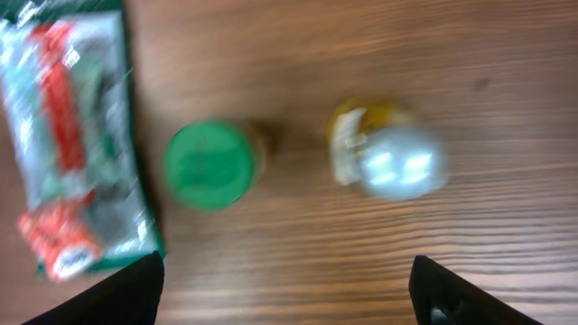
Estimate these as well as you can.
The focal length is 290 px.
Suppose the planner mirrors the frame horizontally. Which side, left or right, holds the package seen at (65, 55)?
=> right
If paint floods the photo upward from the bottom, does the package stay clear of it longer than the red packet seen at (63, 243)?
=> yes
If I nudge the package horizontally to decrease its separation from the gripper, does it move left or right?
=> right
